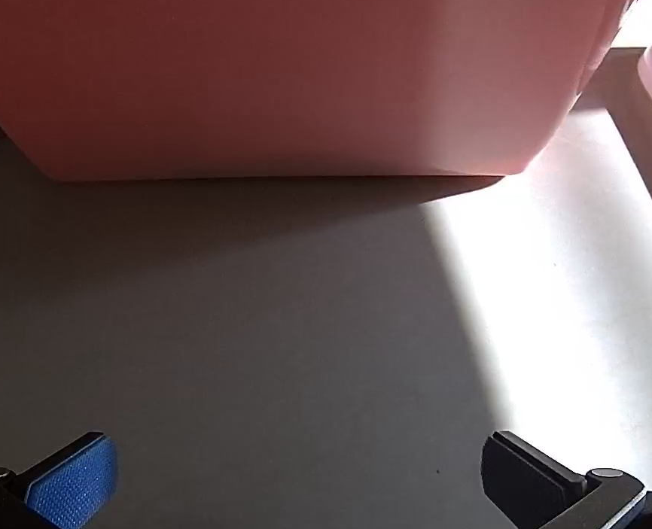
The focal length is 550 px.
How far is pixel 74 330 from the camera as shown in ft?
0.714

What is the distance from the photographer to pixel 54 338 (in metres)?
0.216

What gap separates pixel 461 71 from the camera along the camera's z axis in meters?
0.178

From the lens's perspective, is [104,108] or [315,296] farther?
[315,296]

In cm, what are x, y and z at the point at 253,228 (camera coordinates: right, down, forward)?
(-3.1, -1.5, 23.7)

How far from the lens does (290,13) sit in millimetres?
153

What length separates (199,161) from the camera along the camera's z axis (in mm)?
229

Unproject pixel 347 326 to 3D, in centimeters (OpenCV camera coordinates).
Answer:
(0.8, 2.4, 21.8)

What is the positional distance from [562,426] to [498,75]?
13.3cm

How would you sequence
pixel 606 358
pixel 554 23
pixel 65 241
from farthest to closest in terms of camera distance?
pixel 65 241 → pixel 606 358 → pixel 554 23

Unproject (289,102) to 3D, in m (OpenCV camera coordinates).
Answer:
(-0.013, -0.058, 0.194)

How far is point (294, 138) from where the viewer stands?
215 mm

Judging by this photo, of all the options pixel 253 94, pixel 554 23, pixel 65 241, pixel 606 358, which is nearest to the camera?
pixel 554 23

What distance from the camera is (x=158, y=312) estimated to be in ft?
0.725

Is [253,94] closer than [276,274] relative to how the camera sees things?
Yes

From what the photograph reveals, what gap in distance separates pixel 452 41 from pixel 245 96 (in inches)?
2.88

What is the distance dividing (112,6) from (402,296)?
15.1cm

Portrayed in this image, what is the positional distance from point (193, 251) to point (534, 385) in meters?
0.150

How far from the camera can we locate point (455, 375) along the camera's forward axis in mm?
209

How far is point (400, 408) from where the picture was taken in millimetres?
204

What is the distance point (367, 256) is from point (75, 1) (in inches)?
5.82

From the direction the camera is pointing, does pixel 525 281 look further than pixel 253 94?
Yes

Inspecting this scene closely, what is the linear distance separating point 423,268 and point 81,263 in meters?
0.147
